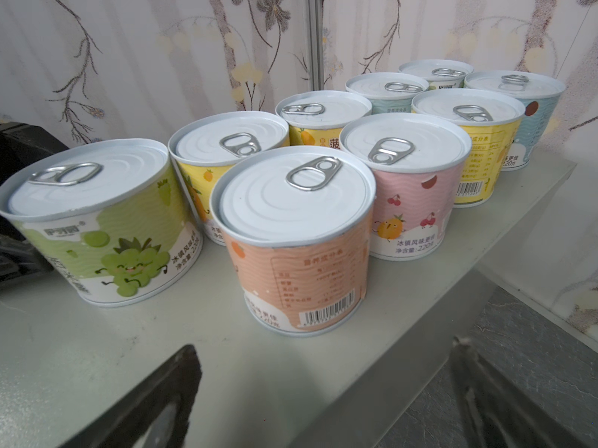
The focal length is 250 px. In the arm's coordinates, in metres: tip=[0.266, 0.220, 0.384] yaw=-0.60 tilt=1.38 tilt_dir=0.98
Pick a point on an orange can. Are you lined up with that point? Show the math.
Orange can: pixel (296, 240)
Going straight down, the gripper lands at: (322, 389)
Offset right in the picture: about -0.008 m
Offset up in the picture: about 0.025 m
Picture right, in the arm's axes = (cos(yaw), sin(yaw)) = (cos(-0.60), sin(-0.60)) = (0.825, -0.565)
Picture up, in the arm's axes = (-sin(yaw), cos(yaw)) = (0.565, 0.825)
Move = offset right * picture right + offset up * picture up = -0.008 * (0.825, -0.565) + 0.025 * (0.565, 0.825) = (0.008, 0.025) m
Goal = tip + move = (0.266, 0.220) + (0.008, 0.025) = (0.274, 0.245) m
Distance to move = sqrt(0.008^2 + 0.025^2) = 0.026 m
Lined up (within 0.02 m)? 0.026 >= 0.02, so no
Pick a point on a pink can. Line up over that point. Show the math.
Pink can: pixel (409, 217)
Going straight down, the gripper lands at: (322, 389)
Offset right in the picture: about 0.050 m
Offset up in the picture: about 0.067 m
Picture right, in the arm's axes = (cos(yaw), sin(yaw)) = (cos(-0.60), sin(-0.60)) = (0.825, -0.565)
Picture up, in the arm's axes = (-sin(yaw), cos(yaw)) = (0.565, 0.825)
Move = offset right * picture right + offset up * picture up = 0.050 * (0.825, -0.565) + 0.067 * (0.565, 0.825) = (0.079, 0.027) m
Goal = tip + move = (0.266, 0.220) + (0.079, 0.027) = (0.345, 0.247) m
Distance to move = sqrt(0.079^2 + 0.027^2) = 0.083 m
Lined up before the move (within 0.02 m)? 0.083 >= 0.02, so no
